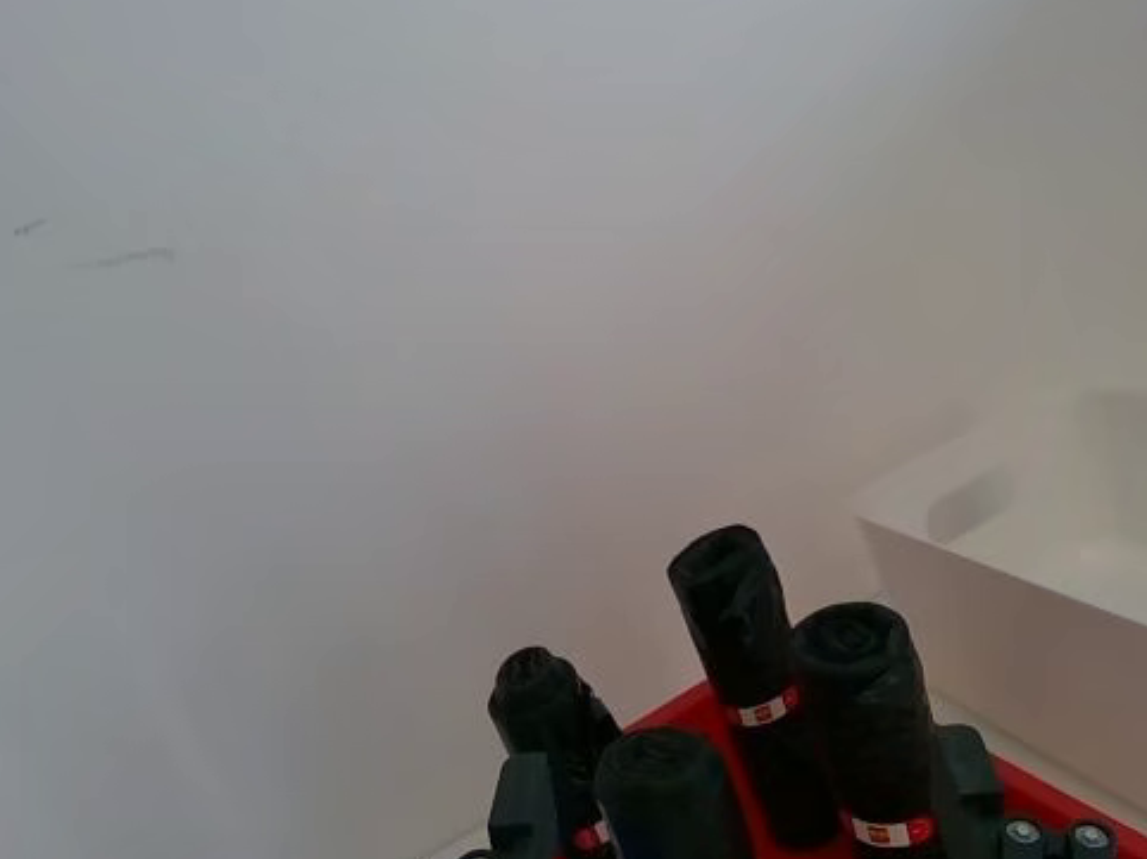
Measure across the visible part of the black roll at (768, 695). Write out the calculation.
True span ≈ 15.2 cm
Opposite edges: (706, 534), (825, 840)
Span in the image = sqrt((825 - 706)^2 + (840 - 534)^2) = 328 px
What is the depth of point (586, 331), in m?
0.518
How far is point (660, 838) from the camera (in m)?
0.268
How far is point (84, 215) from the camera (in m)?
0.397
